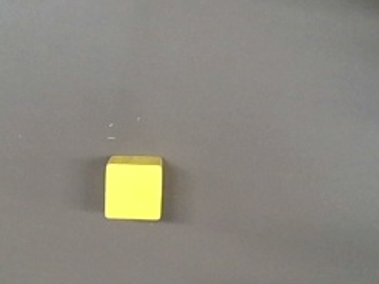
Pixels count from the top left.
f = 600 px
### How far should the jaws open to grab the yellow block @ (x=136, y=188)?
2in

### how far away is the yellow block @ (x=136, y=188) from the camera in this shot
21in

